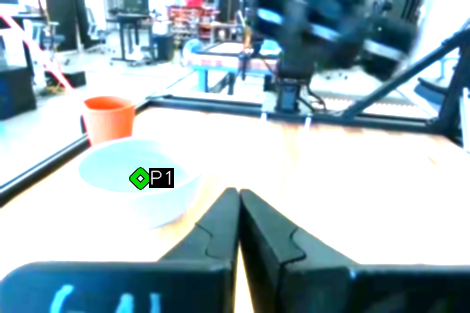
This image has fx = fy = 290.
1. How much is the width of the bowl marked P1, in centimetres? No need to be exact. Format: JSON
{"answer_cm": 13}
